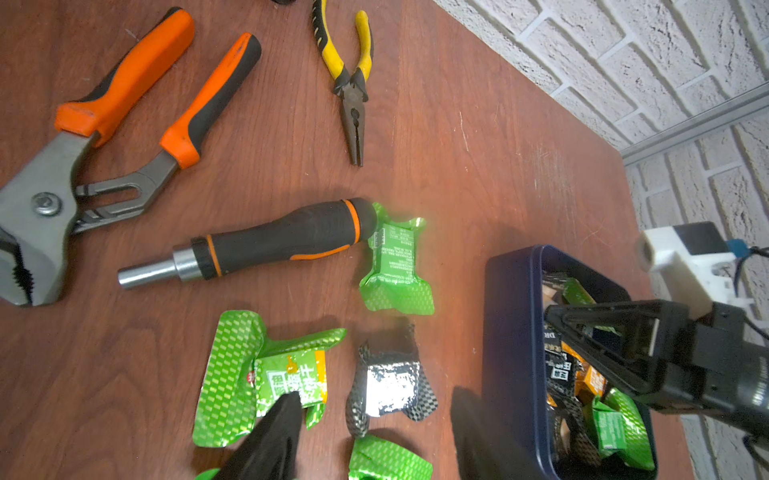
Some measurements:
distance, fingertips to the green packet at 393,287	5 inches.
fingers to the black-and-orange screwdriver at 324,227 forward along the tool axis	4 inches.
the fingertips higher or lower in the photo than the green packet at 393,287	Lower.
